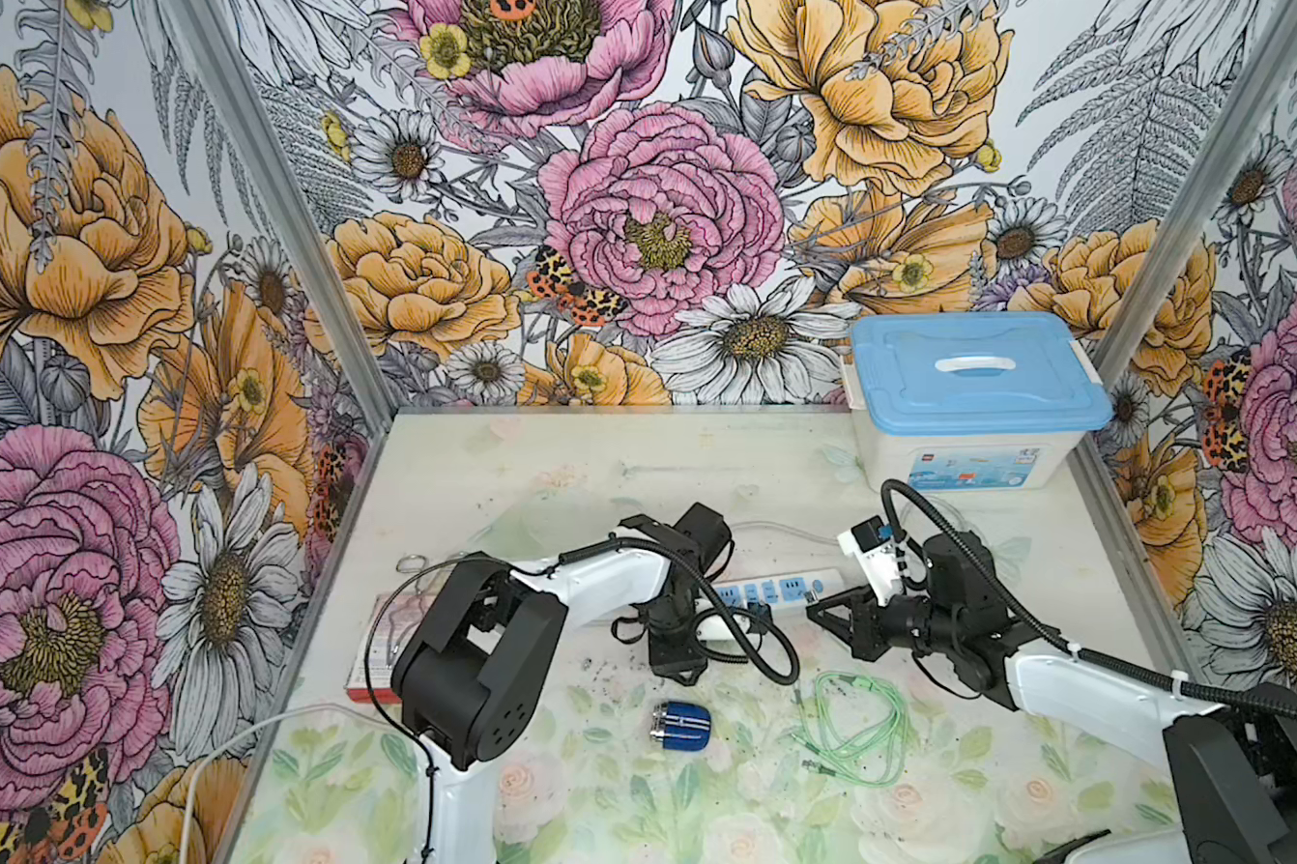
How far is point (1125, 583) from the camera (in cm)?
104.5
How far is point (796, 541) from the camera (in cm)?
106.9
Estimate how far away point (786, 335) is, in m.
1.176
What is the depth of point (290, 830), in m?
0.820
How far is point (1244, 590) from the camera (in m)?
0.915
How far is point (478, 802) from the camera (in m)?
0.595
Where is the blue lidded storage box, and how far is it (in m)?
(938, 401), 1.016 m
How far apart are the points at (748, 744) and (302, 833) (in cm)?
51.2
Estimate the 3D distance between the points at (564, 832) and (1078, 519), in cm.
84.4
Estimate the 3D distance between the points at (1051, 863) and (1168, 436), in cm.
67.2
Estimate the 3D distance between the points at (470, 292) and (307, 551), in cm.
44.3
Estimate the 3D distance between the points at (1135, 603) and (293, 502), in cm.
118.1
